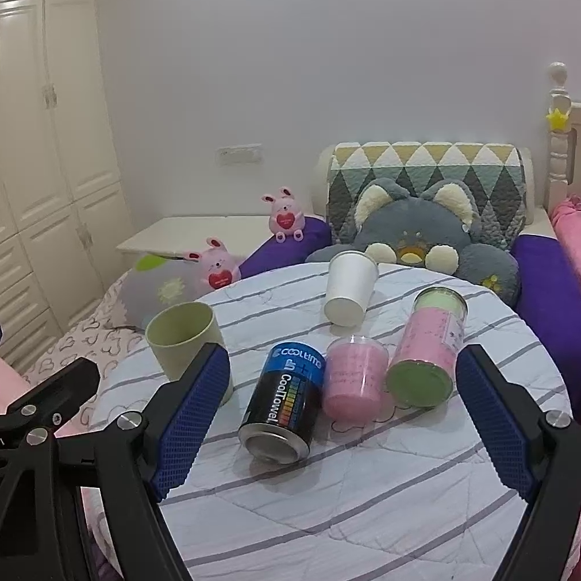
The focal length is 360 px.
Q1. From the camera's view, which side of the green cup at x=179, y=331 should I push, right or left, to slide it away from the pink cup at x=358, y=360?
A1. Right

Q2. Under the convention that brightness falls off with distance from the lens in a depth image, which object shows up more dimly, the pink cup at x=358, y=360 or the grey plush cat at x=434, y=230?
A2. The grey plush cat

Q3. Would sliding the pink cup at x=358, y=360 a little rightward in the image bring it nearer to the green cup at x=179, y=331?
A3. No

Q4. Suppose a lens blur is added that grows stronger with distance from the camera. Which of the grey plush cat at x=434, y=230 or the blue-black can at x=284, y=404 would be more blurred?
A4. The grey plush cat

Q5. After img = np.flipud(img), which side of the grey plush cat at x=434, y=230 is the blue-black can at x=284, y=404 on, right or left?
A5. Left

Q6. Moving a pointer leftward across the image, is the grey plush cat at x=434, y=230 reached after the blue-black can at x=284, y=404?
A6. No

